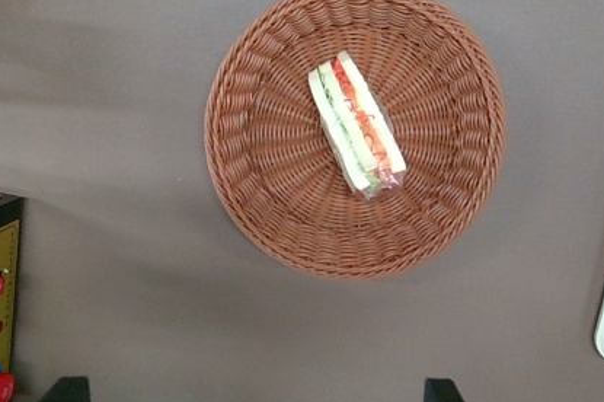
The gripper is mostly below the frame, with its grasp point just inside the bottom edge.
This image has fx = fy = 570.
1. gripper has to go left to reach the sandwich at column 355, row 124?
no
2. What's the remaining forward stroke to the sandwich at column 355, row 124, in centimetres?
36.4 cm
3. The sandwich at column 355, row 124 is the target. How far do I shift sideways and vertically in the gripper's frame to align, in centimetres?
6.1 cm to the right, then 6.6 cm up
